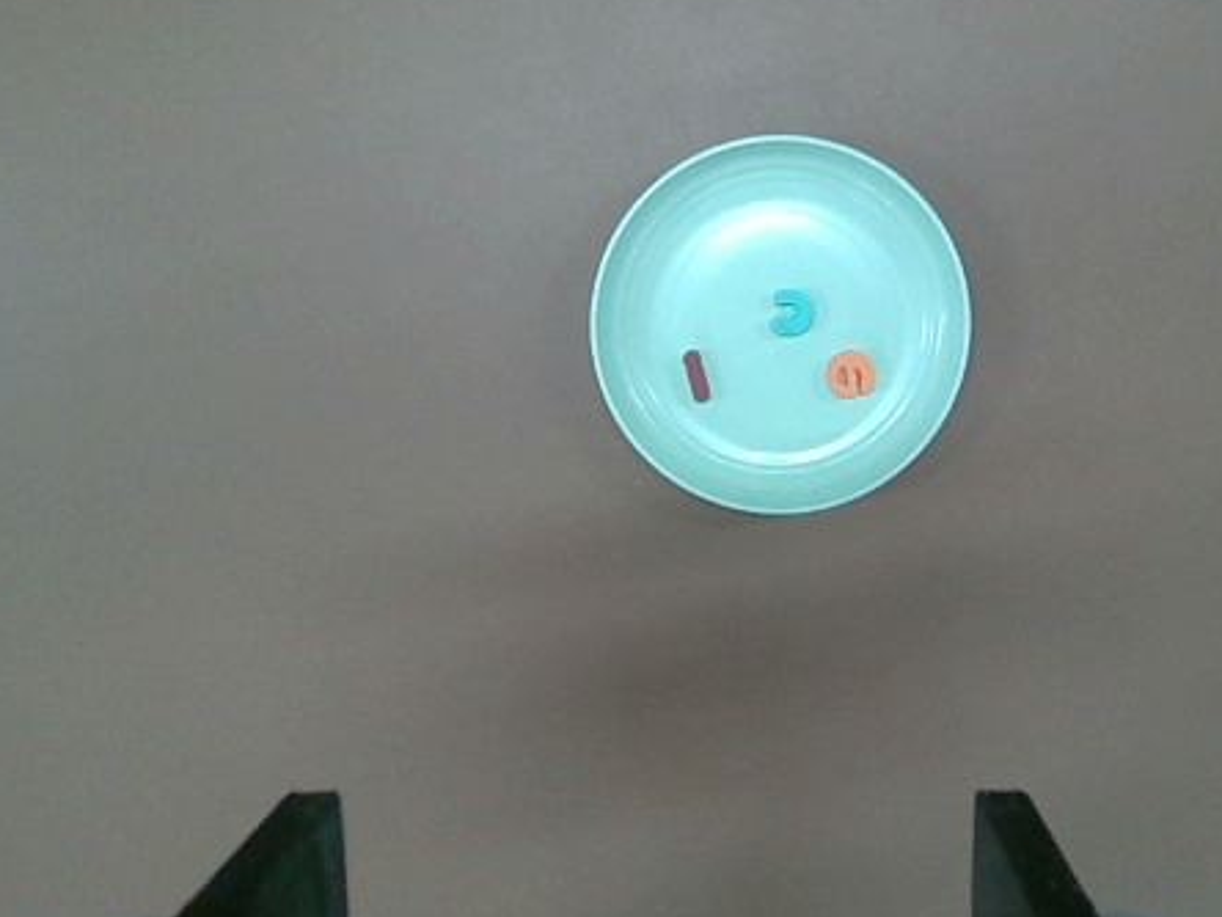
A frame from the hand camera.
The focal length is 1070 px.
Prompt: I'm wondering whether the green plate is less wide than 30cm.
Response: yes

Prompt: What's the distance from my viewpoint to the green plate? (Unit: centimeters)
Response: approximately 56.5cm

